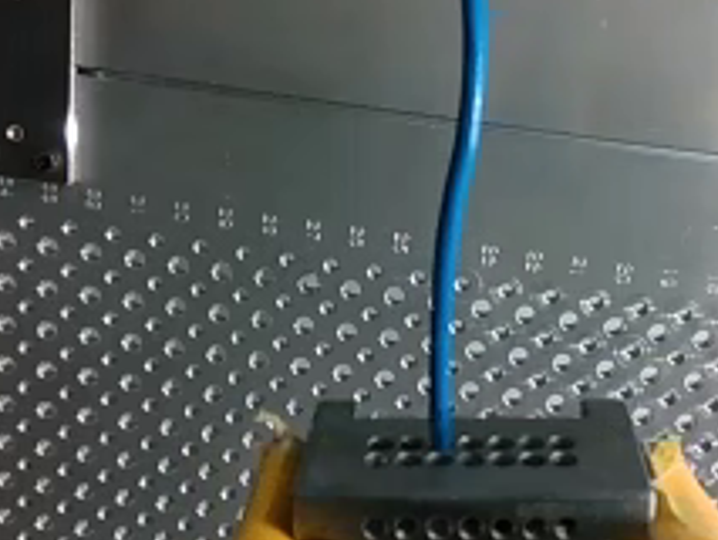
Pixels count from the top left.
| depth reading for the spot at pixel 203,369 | 48.3 centimeters |
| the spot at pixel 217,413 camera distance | 48.7 centimeters |
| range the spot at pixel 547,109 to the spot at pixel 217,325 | 17.9 centimeters |
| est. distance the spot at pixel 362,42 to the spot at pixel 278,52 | 3.7 centimeters |
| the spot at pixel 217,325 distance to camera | 47.7 centimeters |
